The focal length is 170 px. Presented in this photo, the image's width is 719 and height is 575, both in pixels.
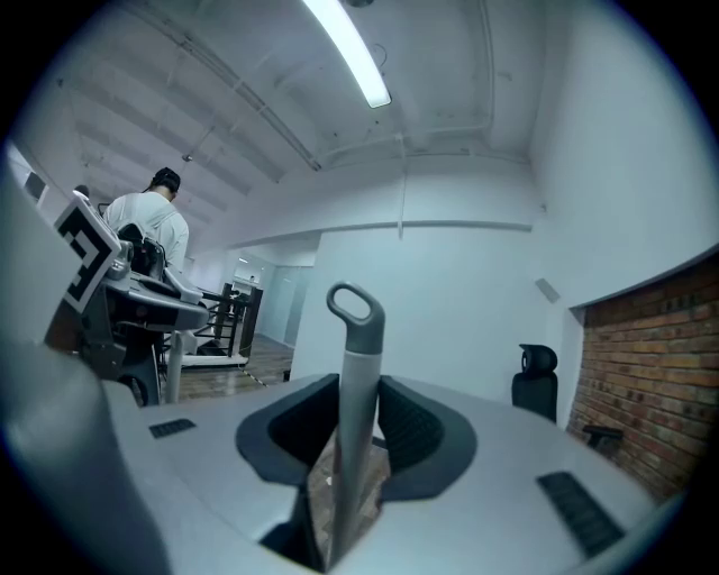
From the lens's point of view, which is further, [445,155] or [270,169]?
[270,169]

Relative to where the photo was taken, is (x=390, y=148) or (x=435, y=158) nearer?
(x=435, y=158)

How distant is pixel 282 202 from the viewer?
2.631 meters

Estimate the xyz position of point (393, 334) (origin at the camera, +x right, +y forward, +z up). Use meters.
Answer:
(0.285, 1.434, -0.384)

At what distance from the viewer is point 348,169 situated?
212.1cm

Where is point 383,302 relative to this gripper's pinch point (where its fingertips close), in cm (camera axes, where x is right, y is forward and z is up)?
(21.5, 143.3, -6.5)

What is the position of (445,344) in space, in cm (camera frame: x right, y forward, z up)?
(67.4, 124.2, -43.4)

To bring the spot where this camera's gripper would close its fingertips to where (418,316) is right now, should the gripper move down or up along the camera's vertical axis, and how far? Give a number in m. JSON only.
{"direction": "down", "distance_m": 0.169}

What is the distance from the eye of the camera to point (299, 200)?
2419 mm

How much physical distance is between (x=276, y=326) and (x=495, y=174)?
556.4cm

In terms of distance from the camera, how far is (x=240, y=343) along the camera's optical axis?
234.9 centimetres

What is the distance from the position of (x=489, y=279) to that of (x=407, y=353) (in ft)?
3.028

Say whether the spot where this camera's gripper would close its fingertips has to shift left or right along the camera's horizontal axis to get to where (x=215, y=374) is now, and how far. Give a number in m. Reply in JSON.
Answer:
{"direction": "left", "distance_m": 1.882}

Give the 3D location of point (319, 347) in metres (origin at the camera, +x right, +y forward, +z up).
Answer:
(-0.431, 1.699, -0.604)

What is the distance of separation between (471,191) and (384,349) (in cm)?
172.9

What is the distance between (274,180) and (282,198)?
69.9cm

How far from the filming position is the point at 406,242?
158.7 cm

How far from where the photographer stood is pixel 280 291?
4877 mm

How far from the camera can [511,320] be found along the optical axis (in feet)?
3.492

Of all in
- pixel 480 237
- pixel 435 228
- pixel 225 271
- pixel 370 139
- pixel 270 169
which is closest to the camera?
pixel 480 237

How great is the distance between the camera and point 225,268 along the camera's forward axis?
371.3cm

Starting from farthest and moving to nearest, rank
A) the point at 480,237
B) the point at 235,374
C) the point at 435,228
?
the point at 235,374
the point at 435,228
the point at 480,237

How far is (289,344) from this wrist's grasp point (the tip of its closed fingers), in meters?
4.795

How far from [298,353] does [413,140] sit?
9.392 ft

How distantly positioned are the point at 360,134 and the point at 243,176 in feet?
9.816

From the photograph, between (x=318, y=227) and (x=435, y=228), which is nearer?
(x=435, y=228)

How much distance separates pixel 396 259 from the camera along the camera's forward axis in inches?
62.46
